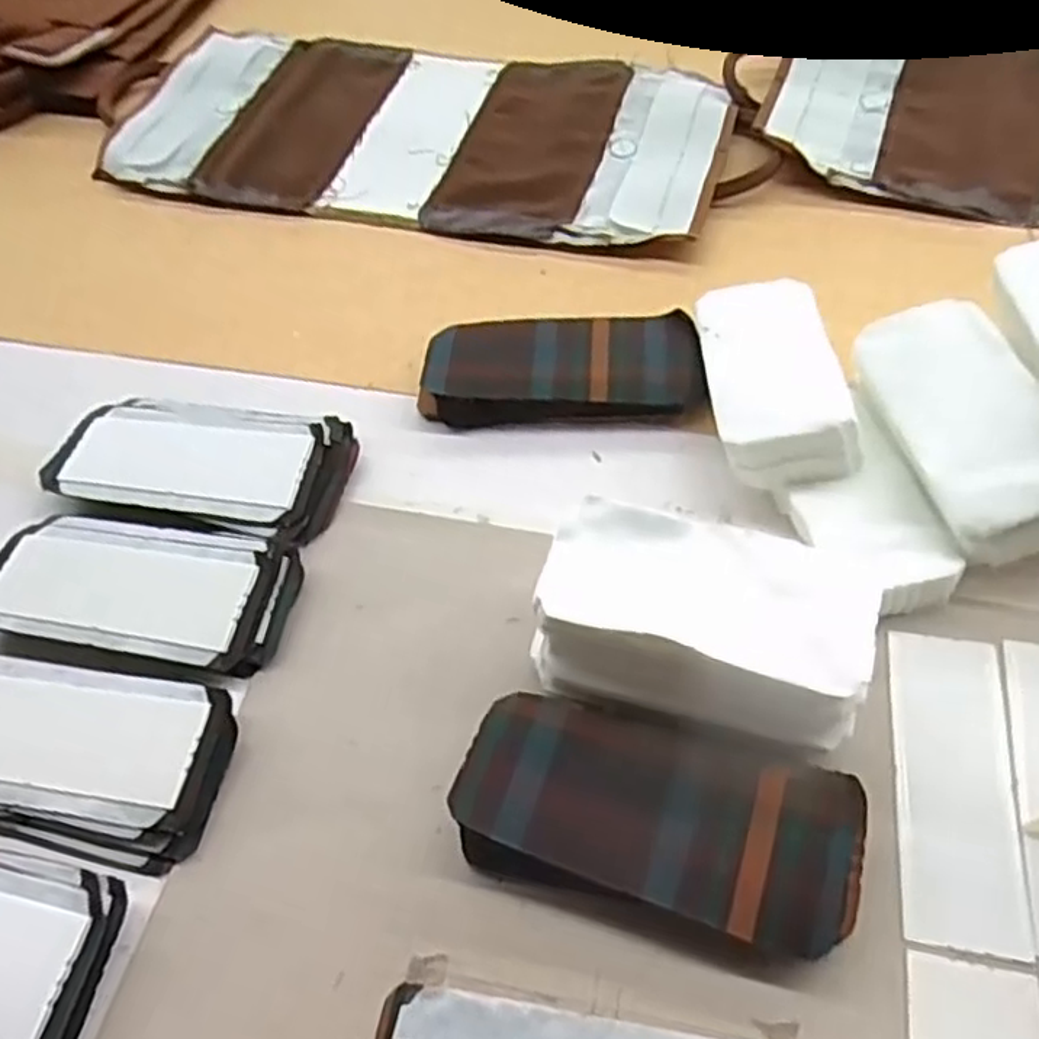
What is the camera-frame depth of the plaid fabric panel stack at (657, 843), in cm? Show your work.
Edge pixels: (457, 771), (861, 884)
True size across the view: about 18.9 cm
Size in the image = sqrt((861 - 457)^2 + (884 - 771)^2) = 420 px
Focal length: about 880 px
Depth = focal length * true size / size in the image = 880 * 18.9 / 420 = 39.6 cm
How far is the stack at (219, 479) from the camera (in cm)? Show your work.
Edge pixels: (66, 437), (344, 492)
True size across the view: about 17.8 cm
Size in the image = sqrt((344 - 66)^2 + (492 - 437)^2) = 283 px
Depth = focal length * true size / size in the image = 880 * 17.8 / 283 = 55.3 cm
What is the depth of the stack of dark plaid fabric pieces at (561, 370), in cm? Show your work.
Edge pixels: (419, 382), (704, 368)
True size across the view: about 18.4 cm
Size in the image = sqrt((704 - 419)^2 + (382 - 368)^2) = 285 px
Depth = focal length * true size / size in the image = 880 * 18.4 / 285 = 56.8 cm
